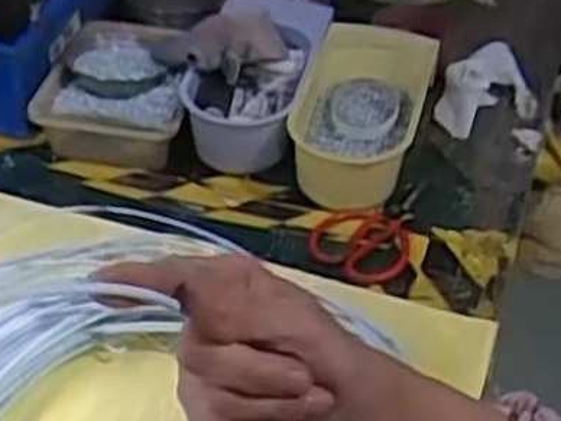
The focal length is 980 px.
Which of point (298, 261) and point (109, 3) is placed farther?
point (109, 3)

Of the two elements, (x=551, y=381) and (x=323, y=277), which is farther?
(x=551, y=381)

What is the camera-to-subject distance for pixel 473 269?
3.401ft

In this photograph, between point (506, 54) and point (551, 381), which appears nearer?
point (506, 54)

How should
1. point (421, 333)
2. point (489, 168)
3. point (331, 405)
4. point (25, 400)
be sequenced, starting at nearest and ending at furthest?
point (331, 405) < point (25, 400) < point (421, 333) < point (489, 168)

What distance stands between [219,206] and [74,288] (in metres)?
0.261

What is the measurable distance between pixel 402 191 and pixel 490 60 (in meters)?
0.276

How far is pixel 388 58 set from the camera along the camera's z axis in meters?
1.198

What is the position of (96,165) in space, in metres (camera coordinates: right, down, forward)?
(-0.216, -0.052, 1.154)

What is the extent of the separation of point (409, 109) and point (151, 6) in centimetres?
38.5

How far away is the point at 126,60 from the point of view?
121.4 centimetres

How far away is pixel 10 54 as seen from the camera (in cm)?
113.6

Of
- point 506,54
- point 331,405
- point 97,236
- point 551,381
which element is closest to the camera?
point 331,405

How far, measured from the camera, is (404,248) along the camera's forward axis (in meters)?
1.051

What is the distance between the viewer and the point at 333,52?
3.904 feet

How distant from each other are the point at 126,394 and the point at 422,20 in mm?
646

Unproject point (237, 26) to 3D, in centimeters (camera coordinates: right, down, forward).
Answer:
(-5.3, -22.9, 123.0)

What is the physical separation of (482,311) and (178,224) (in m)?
0.342

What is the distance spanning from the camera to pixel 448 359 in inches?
37.32

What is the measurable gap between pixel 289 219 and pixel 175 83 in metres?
0.219

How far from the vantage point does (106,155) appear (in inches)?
45.28

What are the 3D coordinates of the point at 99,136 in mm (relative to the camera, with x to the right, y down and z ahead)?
(-210, -85, 1141)

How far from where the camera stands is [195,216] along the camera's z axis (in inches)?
43.07
